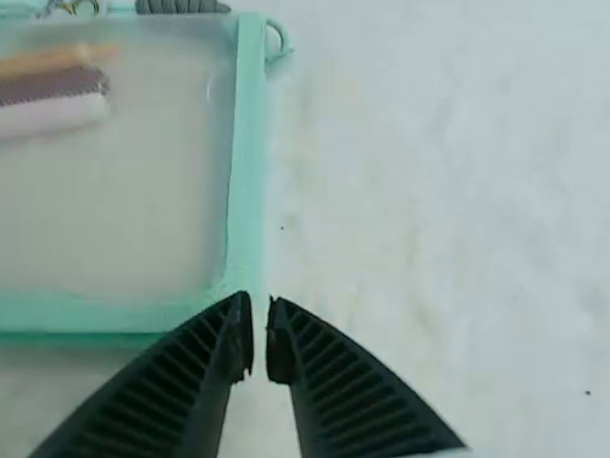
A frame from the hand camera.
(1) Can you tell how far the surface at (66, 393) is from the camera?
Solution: Its depth is about 7.0 inches.
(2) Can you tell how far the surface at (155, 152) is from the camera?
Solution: Its depth is about 8.7 inches.
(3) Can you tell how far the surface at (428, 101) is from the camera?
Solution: Its depth is about 9.1 inches.
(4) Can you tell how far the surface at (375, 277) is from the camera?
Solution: Its depth is about 7.7 inches.
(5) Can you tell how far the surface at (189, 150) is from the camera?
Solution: Its depth is about 8.7 inches.
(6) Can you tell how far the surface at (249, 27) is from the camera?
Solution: Its depth is about 9.4 inches.
